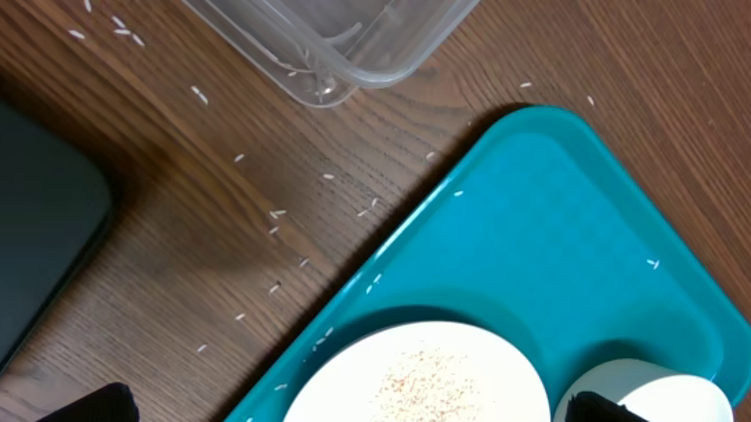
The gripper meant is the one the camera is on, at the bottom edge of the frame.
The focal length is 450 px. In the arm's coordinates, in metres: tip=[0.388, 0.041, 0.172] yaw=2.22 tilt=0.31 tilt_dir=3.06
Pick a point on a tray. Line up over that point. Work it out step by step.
Tray: pixel (537, 253)
Spot straight below the gripper: (287, 241)
Offset right in the image ~ 0.163 m
Offset up in the image ~ -0.013 m
Image right, in the arm's axes = (cos(yaw), sin(yaw)) = (cos(2.22), sin(2.22)) = (-0.605, 0.797)
Image up, in the arm's axes = (-sin(yaw), cos(yaw)) = (-0.797, -0.605)
Move = offset right * image right + offset up * image up = 0.163 * (-0.605, 0.797) + (-0.013) * (-0.797, -0.605) = (-0.088, 0.138) m
Goal = tip + move = (0.388, 0.041) + (-0.088, 0.138) = (0.300, 0.179) m
Length of the move = sqrt((-0.088)**2 + 0.138**2) = 0.164 m
Lined up to begin with (within 0.02 m)? 0.164 >= 0.02, so no
